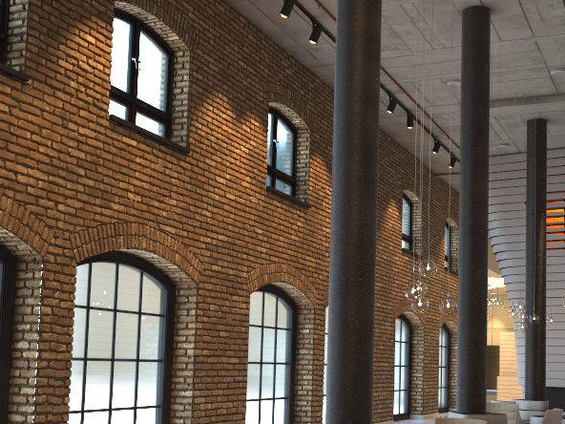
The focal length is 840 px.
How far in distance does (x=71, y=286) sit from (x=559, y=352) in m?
12.9

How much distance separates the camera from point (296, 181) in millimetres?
14170

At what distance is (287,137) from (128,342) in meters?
5.34

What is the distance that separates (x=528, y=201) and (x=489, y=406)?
4824 mm

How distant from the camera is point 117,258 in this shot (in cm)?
976

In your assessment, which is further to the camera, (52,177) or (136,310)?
(136,310)

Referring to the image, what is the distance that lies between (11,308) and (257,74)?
5.70 meters

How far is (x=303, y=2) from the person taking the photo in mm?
11700

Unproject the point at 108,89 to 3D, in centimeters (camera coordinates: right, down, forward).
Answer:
(-187, -130, 927)

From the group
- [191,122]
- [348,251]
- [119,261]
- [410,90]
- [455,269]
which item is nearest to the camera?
[348,251]

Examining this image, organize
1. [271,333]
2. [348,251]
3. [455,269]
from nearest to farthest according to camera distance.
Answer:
[348,251], [271,333], [455,269]

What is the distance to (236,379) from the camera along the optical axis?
11.5 meters

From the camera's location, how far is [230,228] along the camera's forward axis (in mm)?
11546

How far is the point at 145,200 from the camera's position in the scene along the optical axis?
9765mm

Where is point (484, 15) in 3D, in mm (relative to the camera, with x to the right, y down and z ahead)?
(2651, -2558, 11223)

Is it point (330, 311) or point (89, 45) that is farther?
point (89, 45)

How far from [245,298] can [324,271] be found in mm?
2969

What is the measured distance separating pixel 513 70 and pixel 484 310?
5.03m

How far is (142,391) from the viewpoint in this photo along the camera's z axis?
10.1 meters

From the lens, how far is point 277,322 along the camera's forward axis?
1355 cm

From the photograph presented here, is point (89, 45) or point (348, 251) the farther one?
point (89, 45)

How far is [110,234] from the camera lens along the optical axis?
29.9ft

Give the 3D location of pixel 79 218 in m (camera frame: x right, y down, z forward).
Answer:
(-2.07, 0.07, 8.72)
